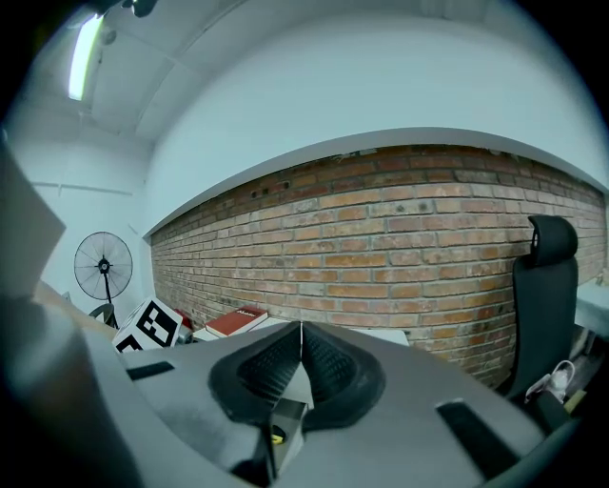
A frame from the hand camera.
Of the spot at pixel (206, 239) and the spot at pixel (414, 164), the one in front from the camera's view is the spot at pixel (414, 164).
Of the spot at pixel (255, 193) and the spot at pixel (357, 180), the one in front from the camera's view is the spot at pixel (357, 180).
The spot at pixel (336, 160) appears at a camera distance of 520 mm.
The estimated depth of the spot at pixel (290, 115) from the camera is 428 mm.
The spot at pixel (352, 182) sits 499 mm from the camera.
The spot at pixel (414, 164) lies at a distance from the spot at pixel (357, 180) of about 224 mm.
